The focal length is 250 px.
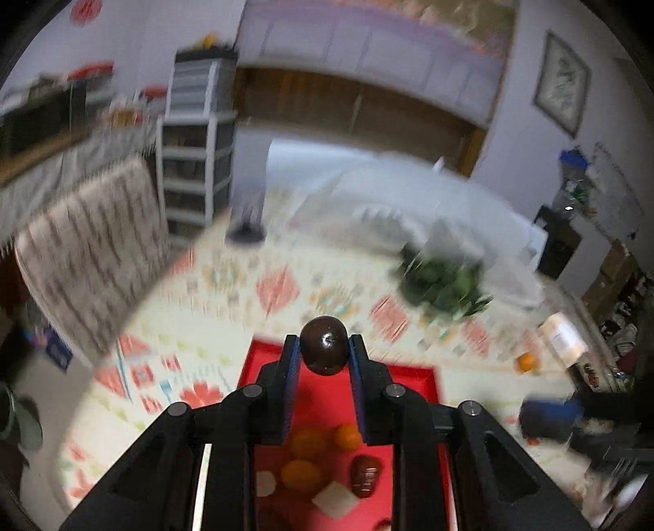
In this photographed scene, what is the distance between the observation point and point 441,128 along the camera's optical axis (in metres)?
1.214

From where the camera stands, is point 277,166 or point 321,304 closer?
point 321,304

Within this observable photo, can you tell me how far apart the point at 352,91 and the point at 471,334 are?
1.418m

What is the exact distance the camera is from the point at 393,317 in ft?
1.289

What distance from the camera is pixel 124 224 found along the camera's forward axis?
419 mm

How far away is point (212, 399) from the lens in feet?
0.760

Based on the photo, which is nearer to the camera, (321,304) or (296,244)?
(321,304)

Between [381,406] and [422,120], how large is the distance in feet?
5.244

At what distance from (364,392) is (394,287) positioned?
391 mm

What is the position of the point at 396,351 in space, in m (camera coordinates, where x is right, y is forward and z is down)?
(0.102, 0.340, 0.107)

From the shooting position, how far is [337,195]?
19.49 inches

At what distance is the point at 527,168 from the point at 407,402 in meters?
1.835

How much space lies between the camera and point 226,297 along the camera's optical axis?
0.348 metres

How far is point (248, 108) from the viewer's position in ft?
4.206

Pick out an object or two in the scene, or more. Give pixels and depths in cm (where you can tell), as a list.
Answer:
- green leafy plant (442,282): 40.1 cm
- red tray (409,384)
- pale jar (562,337)
- cushioned chair (90,253)
- dark red fruit (365,476): 17.8 cm
- dark brown round fruit (324,345): 10.8 cm

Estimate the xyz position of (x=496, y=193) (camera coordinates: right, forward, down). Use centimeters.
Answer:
(111.1, 128.6, -54.2)

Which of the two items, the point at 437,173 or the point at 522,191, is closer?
the point at 437,173

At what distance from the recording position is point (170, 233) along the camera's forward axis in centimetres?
143.5
